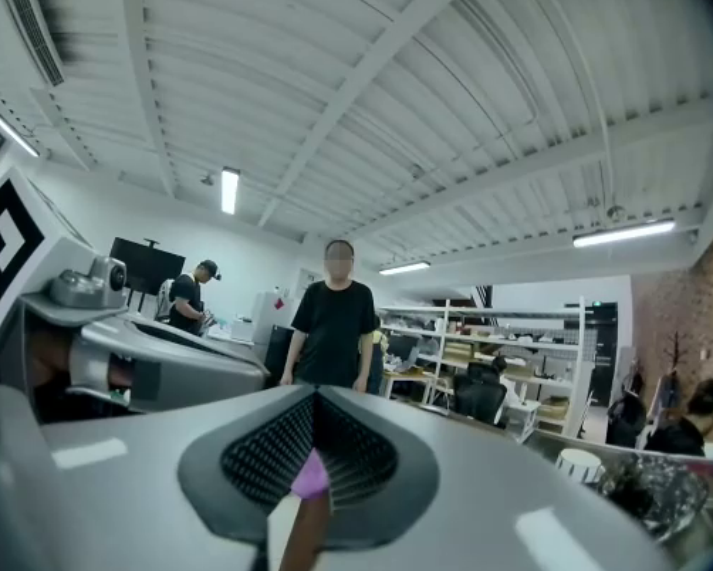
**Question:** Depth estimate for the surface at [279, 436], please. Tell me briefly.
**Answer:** 3.0 in.

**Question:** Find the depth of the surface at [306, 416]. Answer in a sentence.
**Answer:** I'd estimate 3.9 in.

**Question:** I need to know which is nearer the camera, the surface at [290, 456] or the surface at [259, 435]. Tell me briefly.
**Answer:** Looks like the surface at [259, 435].

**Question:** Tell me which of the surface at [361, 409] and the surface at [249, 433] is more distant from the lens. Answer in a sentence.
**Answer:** The surface at [361, 409] is the more distant one.

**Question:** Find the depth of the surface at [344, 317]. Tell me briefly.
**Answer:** Maybe 49.3 in.

